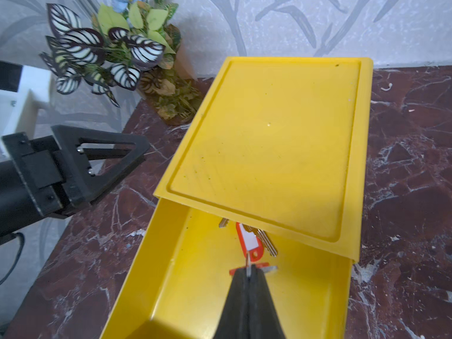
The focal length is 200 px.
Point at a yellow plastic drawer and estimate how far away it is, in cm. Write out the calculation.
Pixel: (268, 164)
Edge pixels: (200, 107), (365, 161)
Size in pixels = sqrt((365 - 200)**2 + (161 - 107)**2) = 174 px
Real size ~ 18.2 cm
Depth = focal length * real size / size in pixels = 200 * 18.2 / 174 = 20.9 cm
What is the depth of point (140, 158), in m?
0.236
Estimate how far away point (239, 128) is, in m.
0.219
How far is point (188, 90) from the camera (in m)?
0.531
